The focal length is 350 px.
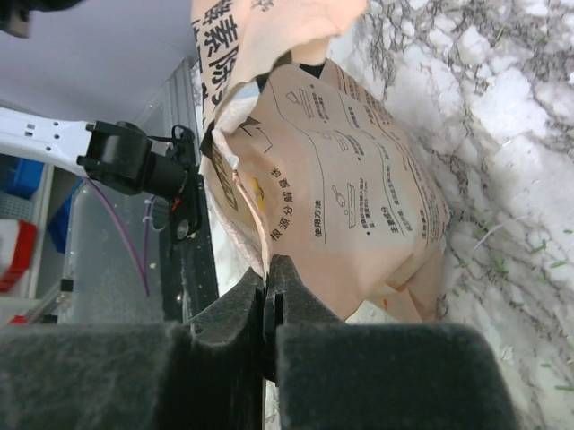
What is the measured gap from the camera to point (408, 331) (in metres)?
0.03

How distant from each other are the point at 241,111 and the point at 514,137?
21.2 centimetres

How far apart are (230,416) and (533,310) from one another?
23.5 cm

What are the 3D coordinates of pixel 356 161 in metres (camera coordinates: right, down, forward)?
(0.037, -0.030, 0.195)

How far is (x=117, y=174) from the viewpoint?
45.8cm

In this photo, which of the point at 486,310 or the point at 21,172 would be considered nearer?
the point at 486,310

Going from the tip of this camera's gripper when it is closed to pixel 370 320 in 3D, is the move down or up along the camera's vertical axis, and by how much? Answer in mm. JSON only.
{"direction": "down", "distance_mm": 68}

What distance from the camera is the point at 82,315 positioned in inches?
28.70

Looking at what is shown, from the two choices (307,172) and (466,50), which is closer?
(307,172)

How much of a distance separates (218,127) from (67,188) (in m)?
2.89

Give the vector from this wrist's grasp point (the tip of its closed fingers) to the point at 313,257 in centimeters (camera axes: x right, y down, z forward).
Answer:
(1.8, 0.1, 1.4)

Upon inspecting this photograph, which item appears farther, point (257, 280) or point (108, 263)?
point (108, 263)

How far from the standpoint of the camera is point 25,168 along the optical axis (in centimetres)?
214.2

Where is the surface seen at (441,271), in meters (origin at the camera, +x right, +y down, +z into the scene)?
(0.113, 0.041, 0.259)

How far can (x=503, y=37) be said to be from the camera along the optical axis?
0.911ft

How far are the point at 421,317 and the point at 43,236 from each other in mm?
2390

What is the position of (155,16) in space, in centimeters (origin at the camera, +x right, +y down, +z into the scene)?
(-23.4, -35.2, 61.5)

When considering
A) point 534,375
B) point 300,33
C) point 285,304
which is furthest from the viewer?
point 534,375

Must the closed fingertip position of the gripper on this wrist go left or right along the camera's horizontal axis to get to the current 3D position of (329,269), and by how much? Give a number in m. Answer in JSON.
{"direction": "right", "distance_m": 0.026}

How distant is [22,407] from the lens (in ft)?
0.10

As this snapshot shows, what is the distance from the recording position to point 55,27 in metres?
0.60

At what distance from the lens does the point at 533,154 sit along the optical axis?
243 millimetres

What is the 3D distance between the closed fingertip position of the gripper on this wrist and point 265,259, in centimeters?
2.1

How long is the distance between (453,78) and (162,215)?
0.47 m

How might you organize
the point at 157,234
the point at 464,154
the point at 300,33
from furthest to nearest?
the point at 157,234 → the point at 464,154 → the point at 300,33

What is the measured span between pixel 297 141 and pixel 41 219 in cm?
241.7

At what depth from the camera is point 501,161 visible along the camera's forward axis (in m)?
0.26
